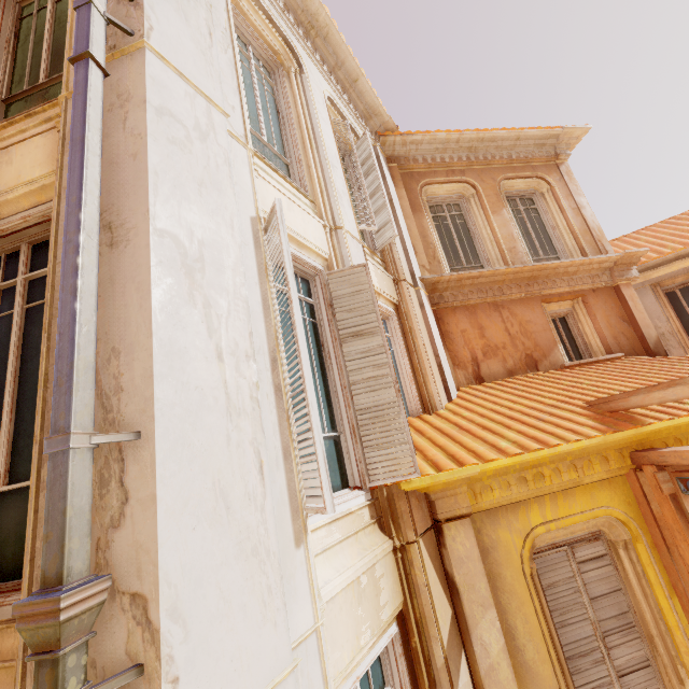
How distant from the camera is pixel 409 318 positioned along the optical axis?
6.32 m

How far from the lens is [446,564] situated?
4.02 meters

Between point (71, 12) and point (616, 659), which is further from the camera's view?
point (616, 659)

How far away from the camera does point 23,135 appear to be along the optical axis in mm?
2830

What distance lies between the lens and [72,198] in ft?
5.78

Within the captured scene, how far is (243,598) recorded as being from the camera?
1653mm

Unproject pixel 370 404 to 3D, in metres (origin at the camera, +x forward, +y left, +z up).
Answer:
(3.82, -0.29, -0.66)

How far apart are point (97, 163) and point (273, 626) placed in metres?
2.64

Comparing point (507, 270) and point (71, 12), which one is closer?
point (71, 12)

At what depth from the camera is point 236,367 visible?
2.10m

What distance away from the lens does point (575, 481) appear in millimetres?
4355

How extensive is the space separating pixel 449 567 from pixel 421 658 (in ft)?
3.22

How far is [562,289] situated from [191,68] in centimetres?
846

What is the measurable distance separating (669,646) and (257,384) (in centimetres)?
585

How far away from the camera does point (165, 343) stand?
5.75 ft

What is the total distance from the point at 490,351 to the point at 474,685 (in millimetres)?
5526

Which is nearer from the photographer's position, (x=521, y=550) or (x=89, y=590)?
(x=89, y=590)

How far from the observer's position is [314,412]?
244 centimetres

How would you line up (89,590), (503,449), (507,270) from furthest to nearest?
(507,270)
(503,449)
(89,590)

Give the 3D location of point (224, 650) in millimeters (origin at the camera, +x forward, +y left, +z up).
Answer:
(1499, 522, -1333)

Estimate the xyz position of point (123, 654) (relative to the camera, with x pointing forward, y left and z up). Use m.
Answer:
(1.33, 0.86, -1.20)

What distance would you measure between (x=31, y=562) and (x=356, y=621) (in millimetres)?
2170

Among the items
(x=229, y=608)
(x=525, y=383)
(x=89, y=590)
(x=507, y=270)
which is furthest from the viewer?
(x=507, y=270)
